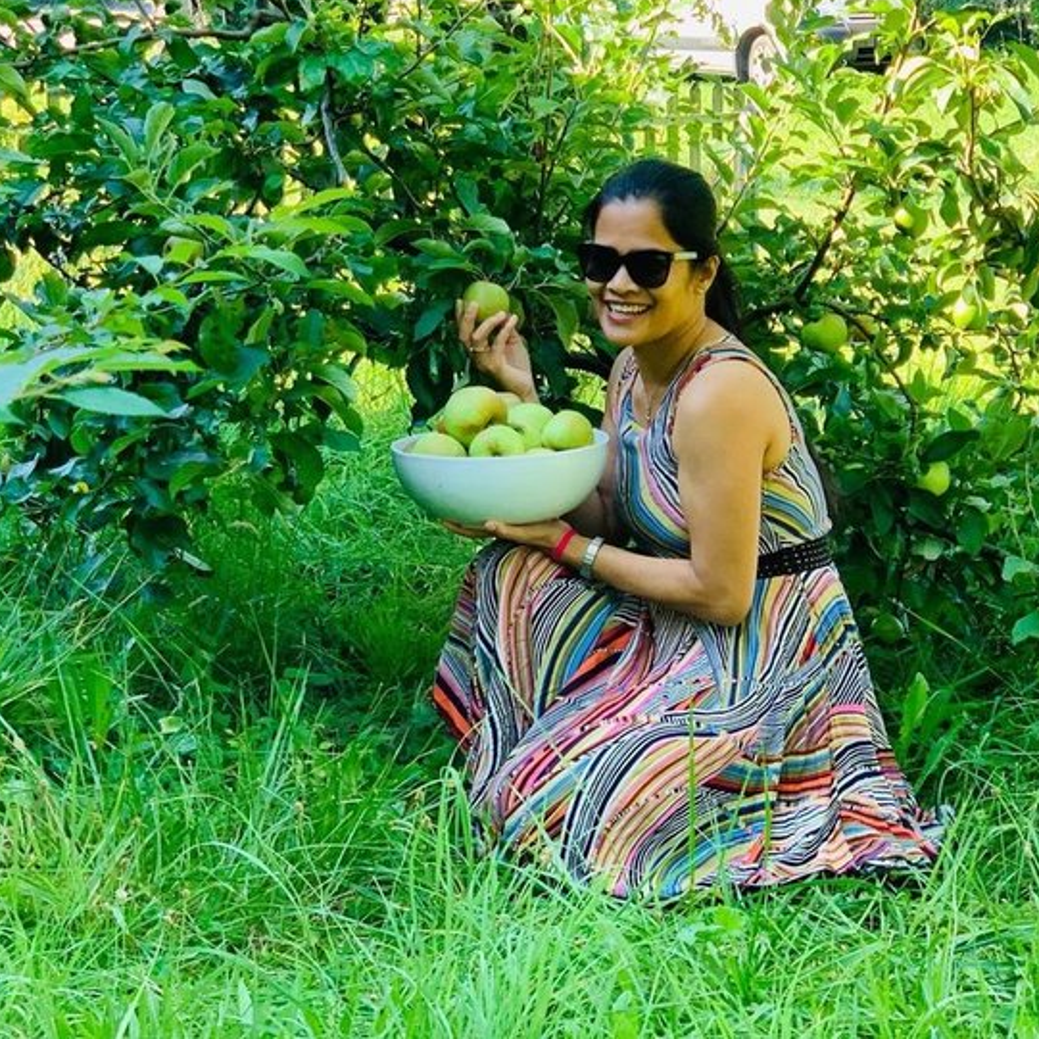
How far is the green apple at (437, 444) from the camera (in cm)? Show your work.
Endpoints: (409, 445), (465, 450)
True size ≈ 9.3 cm
Size in the image = √((465 − 409)² + (450 − 445)²) = 56 px
Focal length ≈ 1810 px
Depth = focal length × true size ÷ size in the image = 1810 × 9.3 ÷ 56 = 300.6 cm
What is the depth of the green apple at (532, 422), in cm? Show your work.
Endpoints: (506, 416), (553, 416)
True size ≈ 7.8 cm
Size in the image = 553 − 506 = 47 px
Depth = focal length × true size ÷ size in the image = 1810 × 7.8 ÷ 47 = 300.4 cm
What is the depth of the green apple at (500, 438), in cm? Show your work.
Endpoints: (469, 445), (525, 444)
True size ≈ 9.1 cm
Size in the image = √((525 − 469)² + (445 − 444)²) = 56 px
Depth = focal length × true size ÷ size in the image = 1810 × 9.1 ÷ 56 = 294.1 cm
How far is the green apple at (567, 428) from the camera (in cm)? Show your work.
Endpoints: (541, 432), (593, 431)
True size ≈ 8.5 cm
Size in the image = √((593 − 541)² + (432 − 431)²) = 52 px
Depth = focal length × true size ÷ size in the image = 1810 × 8.5 ÷ 52 = 295.9 cm
